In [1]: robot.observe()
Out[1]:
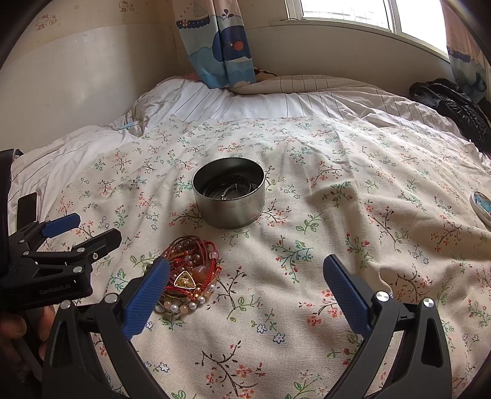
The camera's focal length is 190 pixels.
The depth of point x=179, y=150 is 18.0 in.
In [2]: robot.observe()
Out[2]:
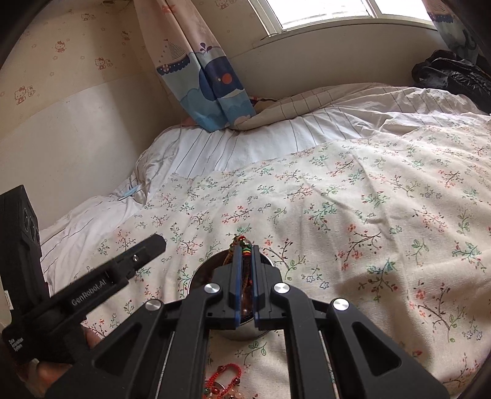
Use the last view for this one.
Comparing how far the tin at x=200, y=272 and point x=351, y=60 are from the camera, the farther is point x=351, y=60.
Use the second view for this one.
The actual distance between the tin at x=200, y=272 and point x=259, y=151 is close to 18.6 in.
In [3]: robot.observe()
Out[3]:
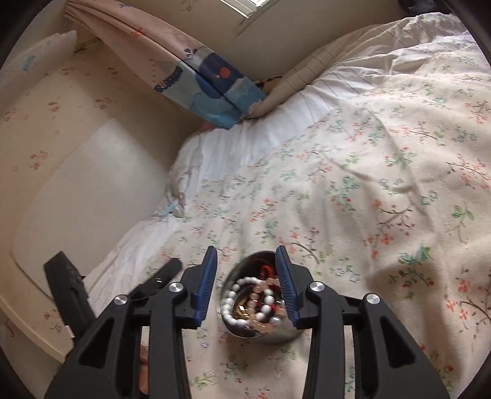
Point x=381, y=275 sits 4.6 in from the camera.
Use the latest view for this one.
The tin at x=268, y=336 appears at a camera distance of 5.4 in.
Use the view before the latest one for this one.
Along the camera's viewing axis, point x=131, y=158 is 32.3 in out.
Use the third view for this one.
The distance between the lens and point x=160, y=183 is 36.3 in.
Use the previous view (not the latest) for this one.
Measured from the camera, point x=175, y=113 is 44.3 in away.
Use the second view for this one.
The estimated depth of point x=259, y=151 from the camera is 23.4 in.
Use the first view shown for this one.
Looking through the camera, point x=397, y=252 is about 6.1 in away.
